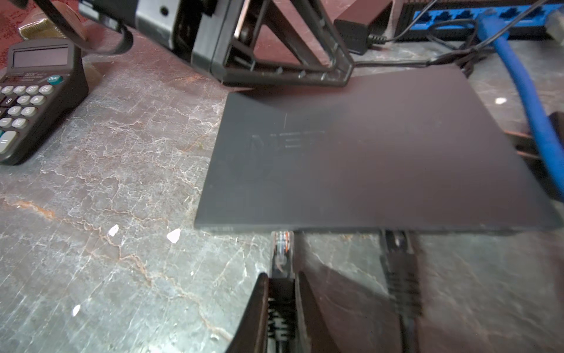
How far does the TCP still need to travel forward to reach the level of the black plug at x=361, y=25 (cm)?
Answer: About 15.0 cm, forward only.
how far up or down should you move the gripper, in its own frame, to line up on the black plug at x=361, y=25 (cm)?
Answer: It's 11.6 cm up in the gripper's frame.
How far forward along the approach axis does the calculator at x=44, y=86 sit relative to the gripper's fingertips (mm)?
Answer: Roughly 176 mm ahead of the tips.
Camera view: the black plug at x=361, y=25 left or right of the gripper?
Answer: Right, no doubt.
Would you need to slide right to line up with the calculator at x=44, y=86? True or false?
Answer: false
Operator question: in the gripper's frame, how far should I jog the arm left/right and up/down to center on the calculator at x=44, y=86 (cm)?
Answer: You'd move 25.6 cm left and 6.7 cm up.
